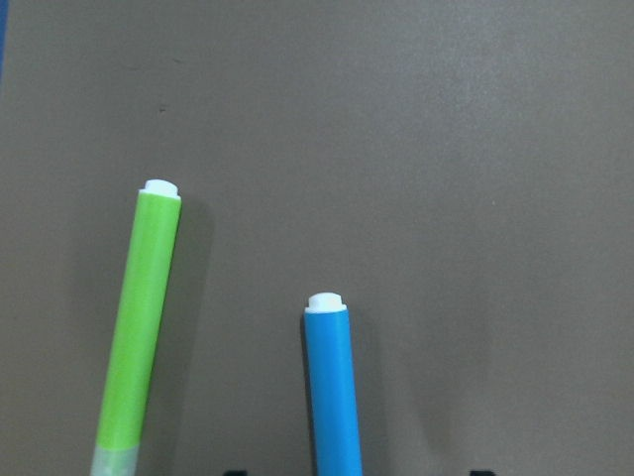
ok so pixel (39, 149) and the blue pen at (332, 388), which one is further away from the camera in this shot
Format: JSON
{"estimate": "pixel (39, 149)"}
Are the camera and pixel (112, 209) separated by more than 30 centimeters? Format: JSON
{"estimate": false}
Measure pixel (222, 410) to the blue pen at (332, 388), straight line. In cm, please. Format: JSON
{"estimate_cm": 4.5}
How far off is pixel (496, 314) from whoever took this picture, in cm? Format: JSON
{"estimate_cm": 16.9}
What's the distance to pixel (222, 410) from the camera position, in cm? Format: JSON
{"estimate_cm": 17.2}
